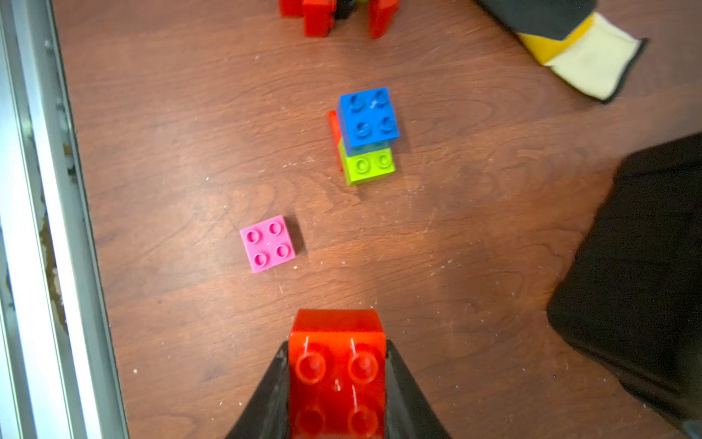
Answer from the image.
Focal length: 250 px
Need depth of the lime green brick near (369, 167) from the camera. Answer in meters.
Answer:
0.168
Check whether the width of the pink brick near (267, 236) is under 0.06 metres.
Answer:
Yes.
